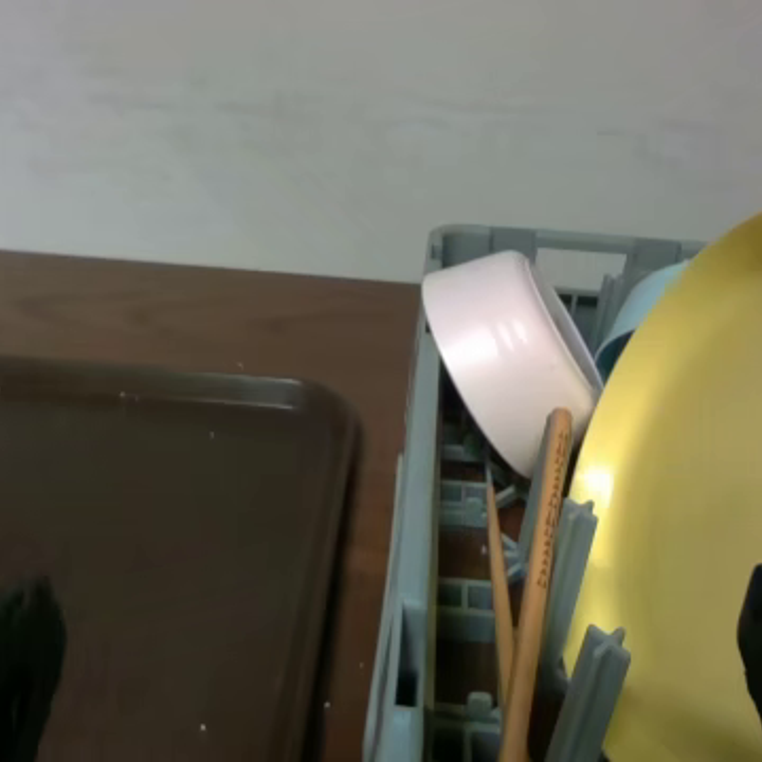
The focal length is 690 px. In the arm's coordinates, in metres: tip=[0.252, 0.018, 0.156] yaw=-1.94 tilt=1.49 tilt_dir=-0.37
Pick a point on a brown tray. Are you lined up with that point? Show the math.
Brown tray: pixel (34, 509)
Spot straight below the gripper: below the picture
Gap right in the picture ≈ -0.175 m
Gap up in the picture ≈ 0.200 m
Picture right, in the arm's axes = (cos(yaw), sin(yaw)) = (cos(-1.94), sin(-1.94)) = (-0.361, -0.933)
Picture up, in the arm's axes = (-sin(yaw), cos(yaw)) = (0.933, -0.361)
Move = gap right · picture right + gap up · picture up = -0.175 · (-0.361, -0.933) + 0.200 · (0.933, -0.361) = (0.250, 0.091) m
Target = tip + move = (0.252, 0.018) + (0.250, 0.091) = (0.502, 0.109) m
Distance to move = √(0.250² + 0.091²) = 0.266 m
Lined up (within 0.02 m)? 0.266 ≥ 0.02, so no
